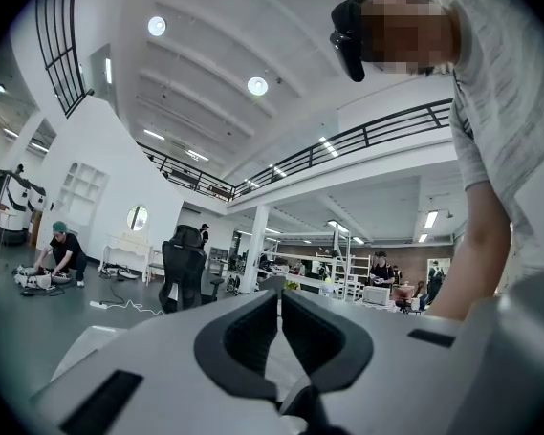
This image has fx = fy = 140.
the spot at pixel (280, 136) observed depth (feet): 15
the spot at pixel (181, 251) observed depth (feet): 4
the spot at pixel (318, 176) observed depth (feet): 8
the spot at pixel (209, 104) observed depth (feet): 15
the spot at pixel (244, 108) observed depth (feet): 16
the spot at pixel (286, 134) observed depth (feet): 15
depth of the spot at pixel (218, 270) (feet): 21
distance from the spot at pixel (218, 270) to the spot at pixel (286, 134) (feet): 21
